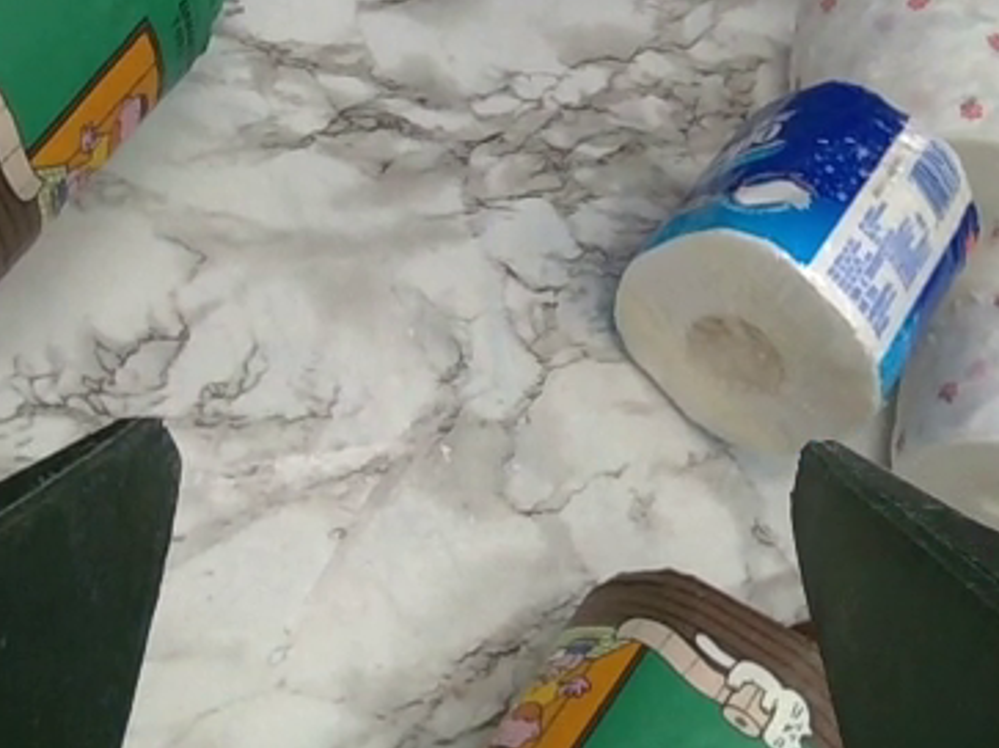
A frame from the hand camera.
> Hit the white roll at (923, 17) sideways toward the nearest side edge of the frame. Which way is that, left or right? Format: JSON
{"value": "right"}
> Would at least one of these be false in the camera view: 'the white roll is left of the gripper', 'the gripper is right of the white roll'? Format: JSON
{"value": "yes"}
